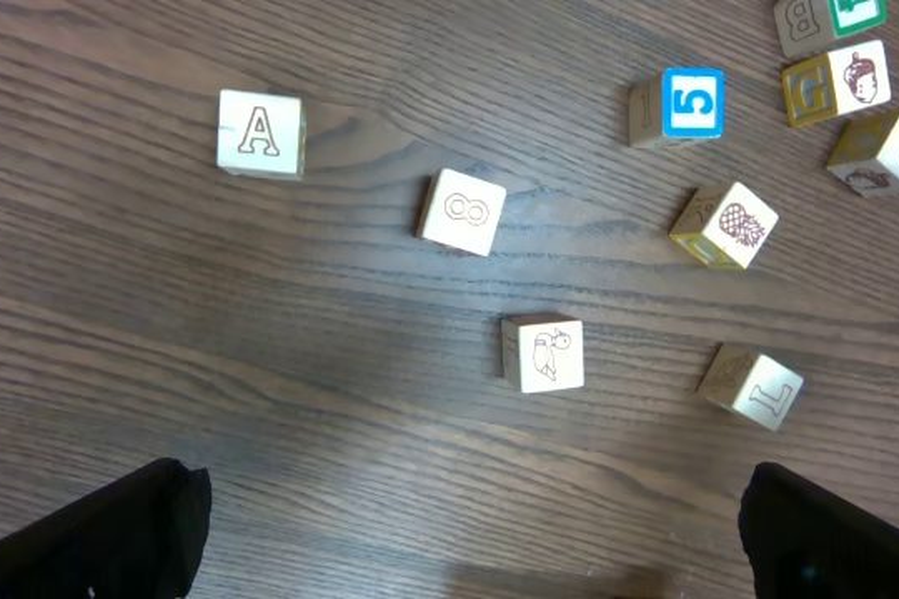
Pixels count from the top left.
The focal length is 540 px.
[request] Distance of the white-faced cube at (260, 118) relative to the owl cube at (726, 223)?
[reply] 8.2 inches
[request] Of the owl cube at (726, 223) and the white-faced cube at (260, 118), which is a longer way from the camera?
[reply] the owl cube
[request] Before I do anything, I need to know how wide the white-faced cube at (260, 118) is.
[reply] 1.2 inches
